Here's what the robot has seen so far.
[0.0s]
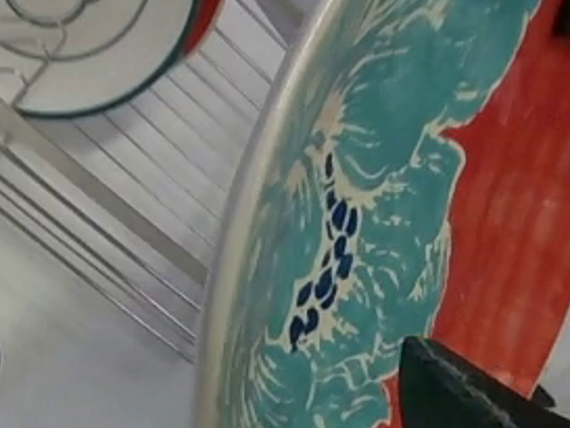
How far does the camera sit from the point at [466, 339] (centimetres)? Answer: 27.3 centimetres
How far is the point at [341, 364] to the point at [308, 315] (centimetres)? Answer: 2.3 centimetres
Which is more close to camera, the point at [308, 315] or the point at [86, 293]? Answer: the point at [308, 315]
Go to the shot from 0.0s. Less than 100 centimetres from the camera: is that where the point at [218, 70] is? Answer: yep
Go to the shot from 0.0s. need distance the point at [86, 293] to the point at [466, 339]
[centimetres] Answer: 31.9 centimetres
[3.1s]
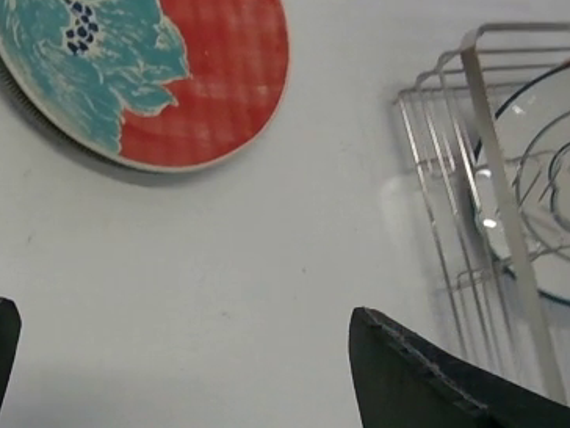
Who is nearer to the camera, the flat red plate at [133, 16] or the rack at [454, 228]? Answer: the flat red plate
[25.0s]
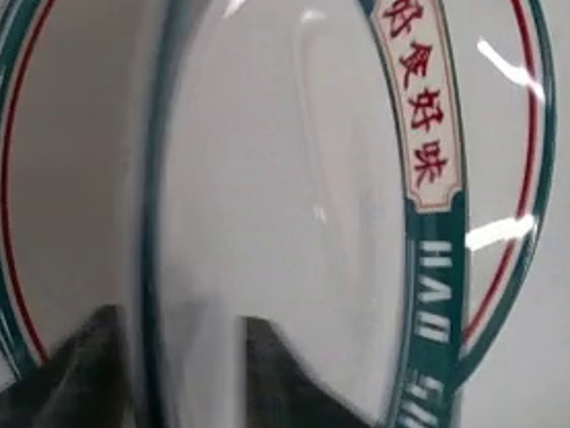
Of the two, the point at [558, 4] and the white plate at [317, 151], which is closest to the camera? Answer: the white plate at [317, 151]
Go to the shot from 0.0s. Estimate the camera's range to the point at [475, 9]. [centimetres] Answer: 21.3 centimetres
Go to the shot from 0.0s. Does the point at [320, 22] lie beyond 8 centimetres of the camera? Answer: yep
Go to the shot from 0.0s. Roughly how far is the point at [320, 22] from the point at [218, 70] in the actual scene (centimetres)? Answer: 63.2 centimetres
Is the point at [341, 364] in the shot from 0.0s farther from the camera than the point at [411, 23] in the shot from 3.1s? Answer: nope
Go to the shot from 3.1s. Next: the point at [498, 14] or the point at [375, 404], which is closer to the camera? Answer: the point at [375, 404]
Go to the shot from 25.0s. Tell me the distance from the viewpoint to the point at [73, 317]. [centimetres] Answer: 22.9 centimetres
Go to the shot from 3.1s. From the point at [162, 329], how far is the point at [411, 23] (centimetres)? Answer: 38.0 centimetres
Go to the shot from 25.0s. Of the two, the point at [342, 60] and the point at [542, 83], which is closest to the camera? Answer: the point at [342, 60]
